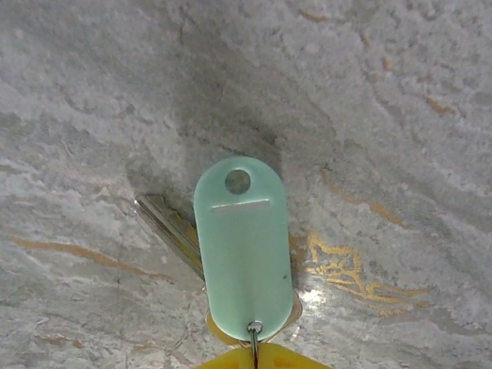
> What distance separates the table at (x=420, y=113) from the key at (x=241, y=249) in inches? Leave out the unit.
2.1
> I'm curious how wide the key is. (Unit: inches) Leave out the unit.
0.9
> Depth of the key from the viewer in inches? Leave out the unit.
3.6
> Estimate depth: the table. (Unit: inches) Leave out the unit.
3.3
